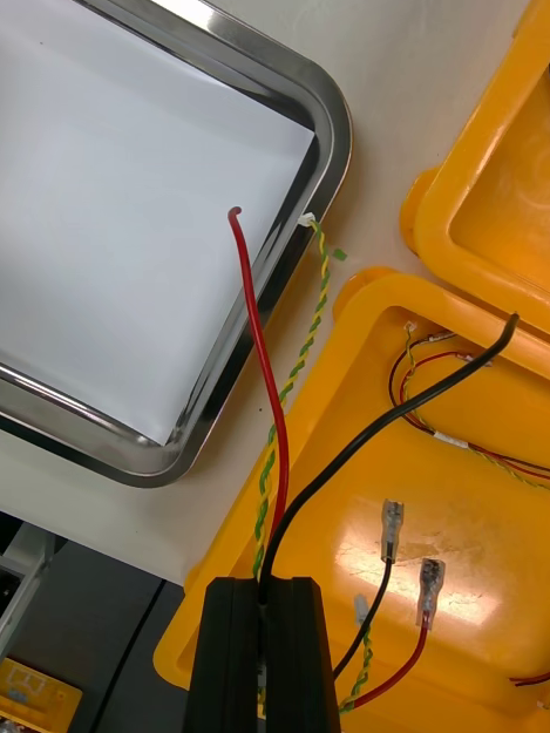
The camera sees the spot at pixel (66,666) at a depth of 57.9 inches.
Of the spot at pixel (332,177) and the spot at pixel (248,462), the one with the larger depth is the spot at pixel (248,462).
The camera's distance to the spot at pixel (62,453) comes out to 11.4 inches.
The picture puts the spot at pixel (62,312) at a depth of 11.2 inches.
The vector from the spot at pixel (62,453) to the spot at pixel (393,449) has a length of 8.5 inches.
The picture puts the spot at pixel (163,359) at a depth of 11.5 inches.
